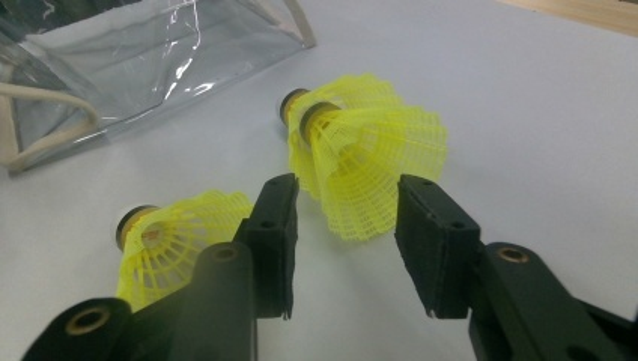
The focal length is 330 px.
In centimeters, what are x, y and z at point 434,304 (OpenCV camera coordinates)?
(2.8, 3.0, 7.9)

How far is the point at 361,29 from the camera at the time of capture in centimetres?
29.0

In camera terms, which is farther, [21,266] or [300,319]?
[21,266]

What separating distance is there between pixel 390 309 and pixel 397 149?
7.7 cm

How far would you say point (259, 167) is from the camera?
19.7 cm

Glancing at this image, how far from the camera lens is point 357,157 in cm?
17.5

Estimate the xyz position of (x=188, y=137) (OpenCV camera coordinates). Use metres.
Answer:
(-0.089, -0.030, 0.224)

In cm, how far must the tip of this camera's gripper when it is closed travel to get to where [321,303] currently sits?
5.4

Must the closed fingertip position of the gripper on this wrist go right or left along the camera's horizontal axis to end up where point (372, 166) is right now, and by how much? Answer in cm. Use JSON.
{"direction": "right", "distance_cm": 2.0}

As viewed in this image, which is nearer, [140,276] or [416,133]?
[140,276]

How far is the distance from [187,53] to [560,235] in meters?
0.312

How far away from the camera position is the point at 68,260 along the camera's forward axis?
17.2 cm

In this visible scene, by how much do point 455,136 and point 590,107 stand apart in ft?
0.274

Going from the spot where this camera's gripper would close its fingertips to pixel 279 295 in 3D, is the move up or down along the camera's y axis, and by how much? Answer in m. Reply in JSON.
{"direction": "down", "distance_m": 0.019}

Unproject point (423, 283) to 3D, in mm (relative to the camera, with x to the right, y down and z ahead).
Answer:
(28, 27, 85)

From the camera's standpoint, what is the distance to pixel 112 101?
0.867 ft

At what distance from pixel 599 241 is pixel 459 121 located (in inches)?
3.70

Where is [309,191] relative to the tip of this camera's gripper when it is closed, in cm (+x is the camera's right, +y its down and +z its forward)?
(-1.3, -0.3, 5.1)

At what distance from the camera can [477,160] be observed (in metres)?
0.180

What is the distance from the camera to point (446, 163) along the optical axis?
0.182 m

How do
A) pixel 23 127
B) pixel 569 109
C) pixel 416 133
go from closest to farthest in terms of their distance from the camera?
pixel 416 133
pixel 569 109
pixel 23 127

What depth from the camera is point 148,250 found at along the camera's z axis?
0.145 metres

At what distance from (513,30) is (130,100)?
1.027 feet

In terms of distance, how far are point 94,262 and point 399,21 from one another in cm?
29.1

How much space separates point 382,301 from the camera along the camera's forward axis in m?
0.139

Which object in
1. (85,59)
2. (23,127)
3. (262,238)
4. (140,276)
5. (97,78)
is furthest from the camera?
(85,59)

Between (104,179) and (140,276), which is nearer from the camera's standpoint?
(140,276)
